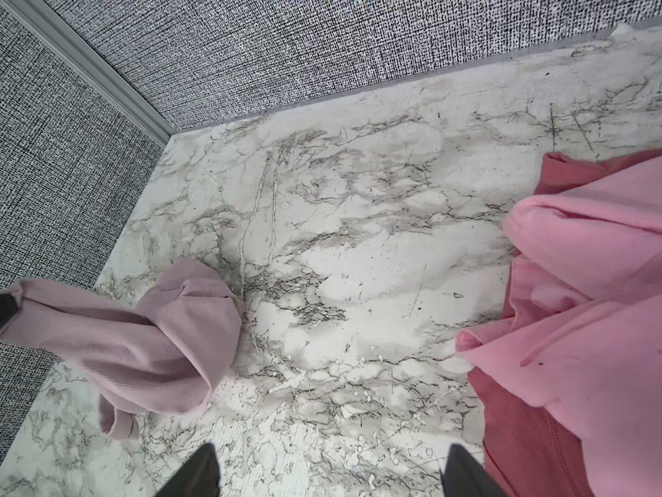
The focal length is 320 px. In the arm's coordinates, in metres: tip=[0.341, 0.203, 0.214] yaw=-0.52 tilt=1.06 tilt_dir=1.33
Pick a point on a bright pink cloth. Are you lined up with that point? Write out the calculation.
Bright pink cloth: pixel (654, 339)
Going straight down, the gripper lands at: (447, 472)
Gap right in the picture ≈ 0.117 m
Gap up in the picture ≈ 0.046 m
Picture right, in the arm's axes = (cos(yaw), sin(yaw)) = (cos(-0.52), sin(-0.52)) = (0.868, -0.497)
Picture up, in the arm's axes = (-sin(yaw), cos(yaw)) = (0.497, 0.868)
Move = gap right * picture right + gap up * picture up = 0.117 * (0.868, -0.497) + 0.046 * (0.497, 0.868) = (0.124, -0.018) m
New position = tip + move = (0.341, 0.203) + (0.124, -0.018) = (0.465, 0.185) m
Distance to move = sqrt(0.124^2 + (-0.018)^2) = 0.125 m
Lined up (within 0.02 m)? 0.125 >= 0.02, so no
